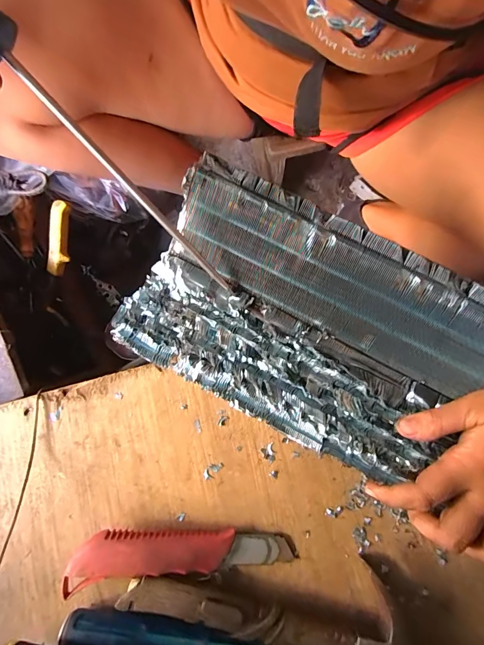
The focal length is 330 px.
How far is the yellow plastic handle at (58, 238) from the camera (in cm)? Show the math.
Opposite edges: (61, 200), (57, 276)
Actual size parallel to the image plane ≈ 10.9 cm
Size in the image = sqrt((61 - 57)^2 + (276 - 200)^2) = 76 px
Distance = focal length * actual size / size in the image = 330 * 10.9 / 76 = 47.3 cm
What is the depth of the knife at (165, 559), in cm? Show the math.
Opposite edges: (61, 583), (294, 543)
Actual size parallel to the image plane ≈ 17.0 cm
Size in the image = sqrt((294 - 61)^2 + (583 - 543)^2) = 236 px
Distance = focal length * actual size / size in the image = 330 * 17.0 / 236 = 23.8 cm
